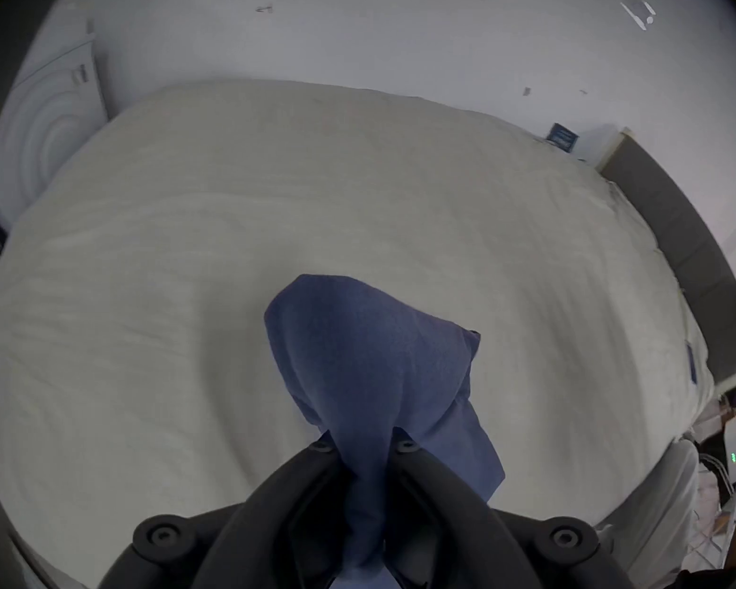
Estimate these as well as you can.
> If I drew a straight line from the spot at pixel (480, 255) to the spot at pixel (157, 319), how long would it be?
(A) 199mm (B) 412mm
B
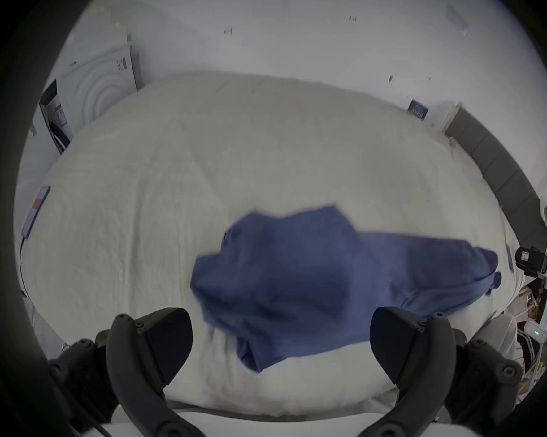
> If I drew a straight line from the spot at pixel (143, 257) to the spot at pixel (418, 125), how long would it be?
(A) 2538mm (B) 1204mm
B
